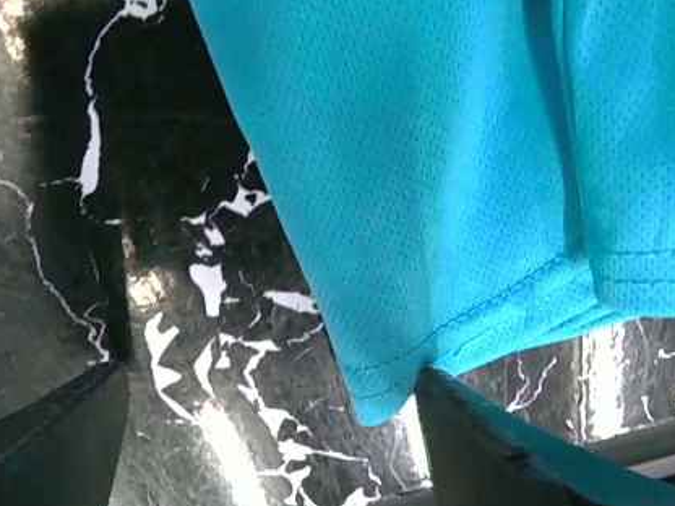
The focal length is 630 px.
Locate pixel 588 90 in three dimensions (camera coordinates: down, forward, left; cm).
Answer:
(-2.8, 11.7, -4.4)

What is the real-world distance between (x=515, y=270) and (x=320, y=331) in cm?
4.7

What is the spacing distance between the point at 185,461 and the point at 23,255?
7.2cm

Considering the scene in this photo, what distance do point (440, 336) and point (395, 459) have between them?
2.20 inches

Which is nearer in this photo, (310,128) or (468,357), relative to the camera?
(310,128)

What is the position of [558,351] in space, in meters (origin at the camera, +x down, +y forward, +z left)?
(0.026, 0.171, -0.058)

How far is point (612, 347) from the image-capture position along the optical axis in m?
0.174

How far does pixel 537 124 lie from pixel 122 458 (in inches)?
5.11

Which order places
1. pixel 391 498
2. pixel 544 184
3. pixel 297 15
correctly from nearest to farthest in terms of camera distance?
pixel 297 15 < pixel 544 184 < pixel 391 498

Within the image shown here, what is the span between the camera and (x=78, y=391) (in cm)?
11.5

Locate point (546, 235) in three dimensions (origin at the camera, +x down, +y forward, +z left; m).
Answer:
(-0.003, 0.139, -0.044)

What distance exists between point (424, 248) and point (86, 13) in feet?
0.254

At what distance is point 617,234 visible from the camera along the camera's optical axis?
0.126 metres

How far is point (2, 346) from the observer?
0.461 ft

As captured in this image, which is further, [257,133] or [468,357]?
[468,357]

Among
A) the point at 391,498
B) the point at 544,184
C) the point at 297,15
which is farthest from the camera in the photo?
the point at 391,498

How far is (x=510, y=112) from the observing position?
126 millimetres

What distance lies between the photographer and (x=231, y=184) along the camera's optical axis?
133mm

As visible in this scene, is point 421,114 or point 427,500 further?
point 427,500

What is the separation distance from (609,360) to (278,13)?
0.420ft

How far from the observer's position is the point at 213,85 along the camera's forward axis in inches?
4.84

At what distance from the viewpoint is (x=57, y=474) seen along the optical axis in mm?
97

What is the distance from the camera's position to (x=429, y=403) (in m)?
0.141
